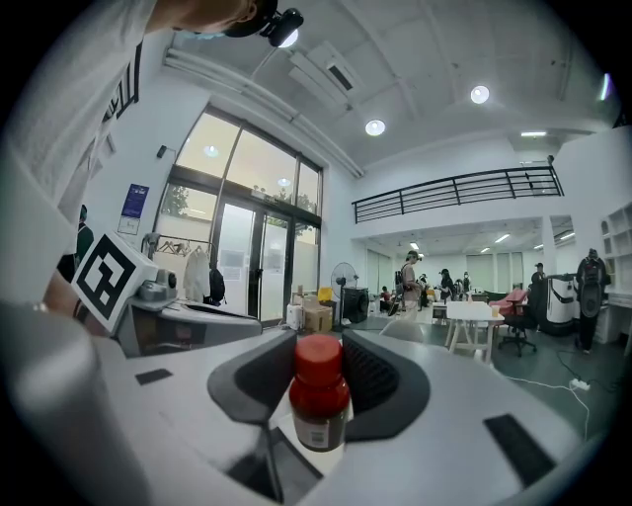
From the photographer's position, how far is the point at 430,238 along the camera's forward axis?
4361 mm

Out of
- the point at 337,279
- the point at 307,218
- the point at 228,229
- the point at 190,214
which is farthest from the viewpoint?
the point at 307,218

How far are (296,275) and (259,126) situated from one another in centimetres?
376.0

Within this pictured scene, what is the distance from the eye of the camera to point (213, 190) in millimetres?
2178

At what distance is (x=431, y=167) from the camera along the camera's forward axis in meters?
3.381

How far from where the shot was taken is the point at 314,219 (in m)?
3.966

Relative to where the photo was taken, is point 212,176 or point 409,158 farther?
point 409,158

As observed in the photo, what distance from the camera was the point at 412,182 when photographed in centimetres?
376.0

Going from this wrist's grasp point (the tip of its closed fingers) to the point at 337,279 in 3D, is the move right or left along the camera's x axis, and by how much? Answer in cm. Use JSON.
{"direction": "right", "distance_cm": 39.5}

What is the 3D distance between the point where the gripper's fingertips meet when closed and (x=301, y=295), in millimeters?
3039

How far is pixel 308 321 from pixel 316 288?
128.3 cm

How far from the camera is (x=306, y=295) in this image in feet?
11.161

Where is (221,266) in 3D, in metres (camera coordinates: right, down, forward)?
(-1.670, 0.163, 2.284)

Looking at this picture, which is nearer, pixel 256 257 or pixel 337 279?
pixel 256 257

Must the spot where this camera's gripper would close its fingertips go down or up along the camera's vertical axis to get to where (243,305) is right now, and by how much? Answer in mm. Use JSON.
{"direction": "down", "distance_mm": 864}

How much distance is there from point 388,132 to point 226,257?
548.3cm

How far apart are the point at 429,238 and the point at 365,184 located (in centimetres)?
289.1

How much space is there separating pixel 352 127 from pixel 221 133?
11.684 feet

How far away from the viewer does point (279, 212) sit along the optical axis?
321.7 cm

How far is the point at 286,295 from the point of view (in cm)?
322.6

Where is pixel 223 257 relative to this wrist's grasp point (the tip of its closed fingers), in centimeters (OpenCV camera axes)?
(-164.0, -4.2, 220.6)

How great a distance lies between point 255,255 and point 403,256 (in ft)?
23.352

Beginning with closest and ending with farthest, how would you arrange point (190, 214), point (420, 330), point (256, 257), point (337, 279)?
point (420, 330), point (190, 214), point (256, 257), point (337, 279)

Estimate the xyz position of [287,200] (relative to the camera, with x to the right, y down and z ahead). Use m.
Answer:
(-0.764, -1.371, 3.437)

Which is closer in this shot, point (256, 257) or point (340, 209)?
point (256, 257)

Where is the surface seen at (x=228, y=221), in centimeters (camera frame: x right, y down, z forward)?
(-162.0, -62.3, 238.8)

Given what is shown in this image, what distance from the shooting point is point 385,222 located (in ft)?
13.615
